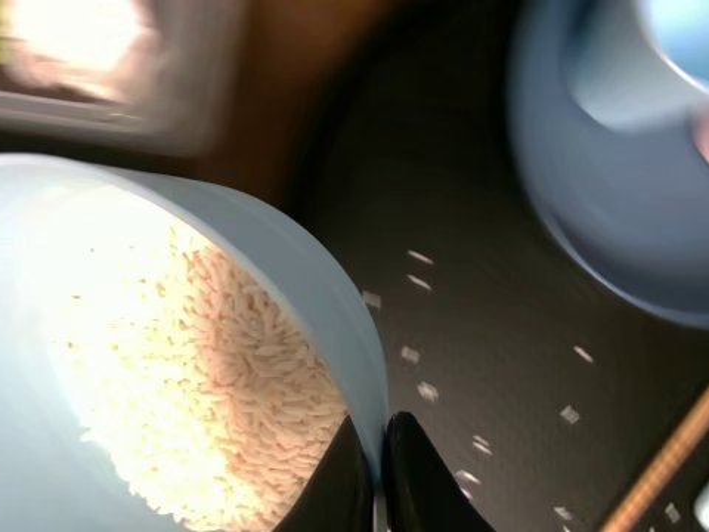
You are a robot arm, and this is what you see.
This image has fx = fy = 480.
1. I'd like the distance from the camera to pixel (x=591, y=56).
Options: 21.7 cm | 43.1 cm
21.7 cm
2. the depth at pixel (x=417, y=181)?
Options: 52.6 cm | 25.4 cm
25.4 cm
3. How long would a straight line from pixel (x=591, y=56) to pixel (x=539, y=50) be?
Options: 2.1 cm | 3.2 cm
3.2 cm
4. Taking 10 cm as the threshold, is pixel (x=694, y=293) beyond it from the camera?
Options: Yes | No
Yes
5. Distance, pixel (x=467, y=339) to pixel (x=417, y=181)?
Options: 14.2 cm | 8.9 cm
8.9 cm
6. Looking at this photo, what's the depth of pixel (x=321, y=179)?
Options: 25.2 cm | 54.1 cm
25.2 cm
